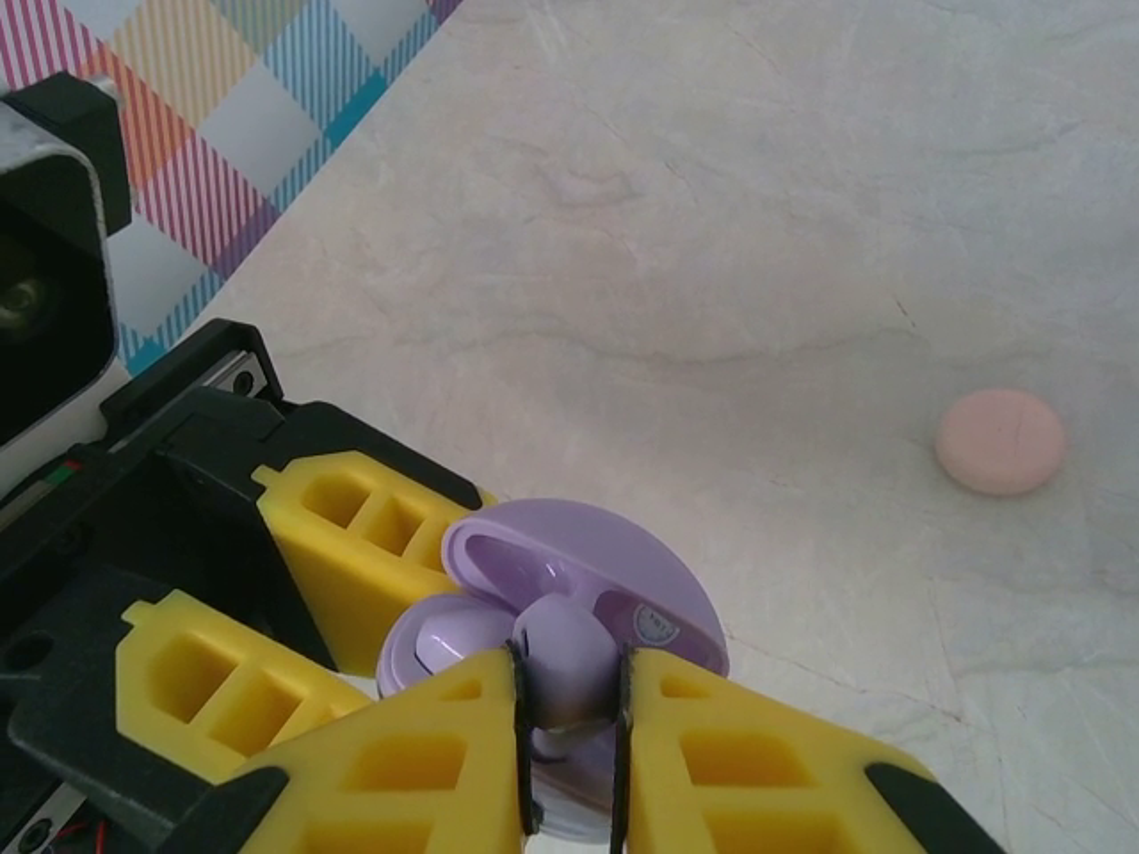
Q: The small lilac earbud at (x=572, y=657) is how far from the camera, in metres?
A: Depth: 0.083 metres.
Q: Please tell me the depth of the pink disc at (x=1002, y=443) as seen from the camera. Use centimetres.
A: Somewhere near 30.3 centimetres.
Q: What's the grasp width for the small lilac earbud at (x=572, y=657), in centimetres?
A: 1.1 centimetres wide.
